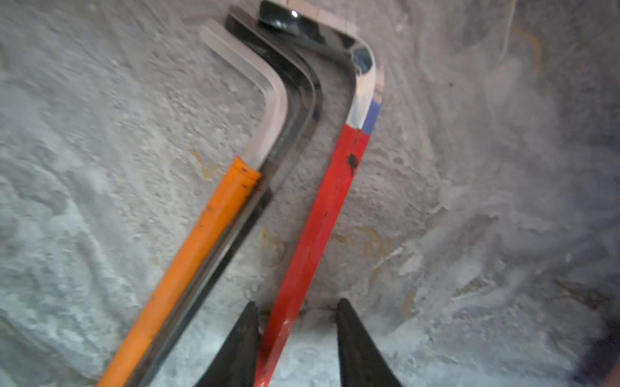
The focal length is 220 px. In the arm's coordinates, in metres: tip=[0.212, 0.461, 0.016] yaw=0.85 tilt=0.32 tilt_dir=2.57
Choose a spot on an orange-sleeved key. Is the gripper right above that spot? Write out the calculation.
Orange-sleeved key: at (188, 264)
Spot straight below the gripper: (292, 313)
Gap right in the picture ≈ -0.044 m
Gap up in the picture ≈ 0.021 m
Picture right, in the arm's axes = (cos(yaw), sin(yaw)) = (cos(0.85), sin(0.85)) = (0.660, 0.751)
Picture up, in the arm's axes = (-sin(yaw), cos(yaw)) = (-0.751, 0.660)
Move = gap right · picture right + gap up · picture up = -0.044 · (0.660, 0.751) + 0.021 · (-0.751, 0.660) = (-0.045, -0.019) m
Goal = tip + move = (0.212, 0.461) + (-0.045, -0.019) = (0.167, 0.442) m
Distance to move = √((-0.045)² + (-0.019)²) = 0.049 m
Lined up (within 0.02 m)? 0.049 ≥ 0.02, so no
